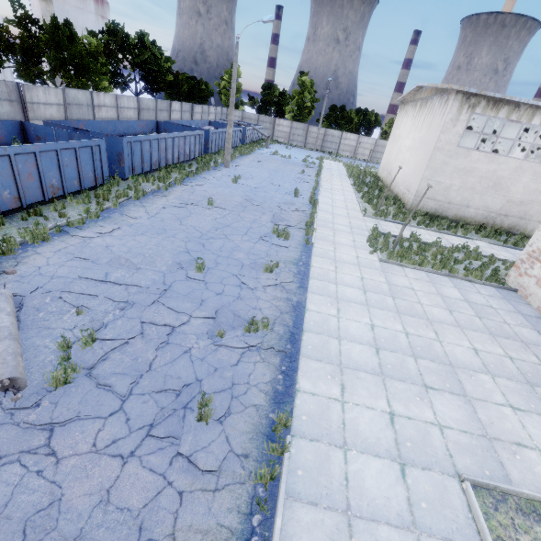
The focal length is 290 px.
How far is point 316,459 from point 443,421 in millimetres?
3021

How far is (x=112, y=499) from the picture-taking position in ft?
13.1

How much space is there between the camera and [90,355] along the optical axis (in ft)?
19.7

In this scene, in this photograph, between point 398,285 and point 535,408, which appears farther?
point 398,285

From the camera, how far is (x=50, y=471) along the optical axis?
417 centimetres

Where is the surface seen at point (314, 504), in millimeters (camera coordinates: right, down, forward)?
(662, 3493, 4279)

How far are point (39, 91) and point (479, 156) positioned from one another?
91.7ft

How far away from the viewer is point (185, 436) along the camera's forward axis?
4.85m

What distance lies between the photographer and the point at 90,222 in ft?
37.2

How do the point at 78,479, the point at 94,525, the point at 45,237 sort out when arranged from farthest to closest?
1. the point at 45,237
2. the point at 78,479
3. the point at 94,525

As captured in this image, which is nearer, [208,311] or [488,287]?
[208,311]

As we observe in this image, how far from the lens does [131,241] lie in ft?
35.1

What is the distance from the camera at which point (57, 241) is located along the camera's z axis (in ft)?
32.3

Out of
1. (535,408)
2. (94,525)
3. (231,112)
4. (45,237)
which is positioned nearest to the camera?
(94,525)

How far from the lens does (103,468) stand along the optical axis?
4289mm

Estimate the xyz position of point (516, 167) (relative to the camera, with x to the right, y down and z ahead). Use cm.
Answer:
(1661, -691, 1957)

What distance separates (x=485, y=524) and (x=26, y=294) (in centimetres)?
1017

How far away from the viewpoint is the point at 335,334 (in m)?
7.88

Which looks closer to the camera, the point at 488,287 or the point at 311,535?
the point at 311,535

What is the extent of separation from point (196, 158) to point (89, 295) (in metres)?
19.9

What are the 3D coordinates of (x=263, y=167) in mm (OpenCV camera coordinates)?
(-656, -9766, 28273)

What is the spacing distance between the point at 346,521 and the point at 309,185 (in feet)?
75.8

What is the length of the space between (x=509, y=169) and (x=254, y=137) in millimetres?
33922
